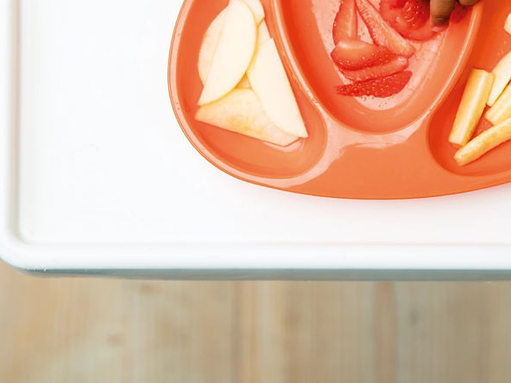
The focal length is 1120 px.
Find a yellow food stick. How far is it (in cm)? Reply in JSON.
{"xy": [494, 137], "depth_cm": 65.4}
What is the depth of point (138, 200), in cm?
66.0
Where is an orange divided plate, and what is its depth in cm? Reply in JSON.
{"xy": [402, 118], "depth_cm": 66.7}
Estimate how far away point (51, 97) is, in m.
0.666
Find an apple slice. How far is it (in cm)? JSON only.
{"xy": [231, 52], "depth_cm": 65.7}
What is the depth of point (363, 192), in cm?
64.5
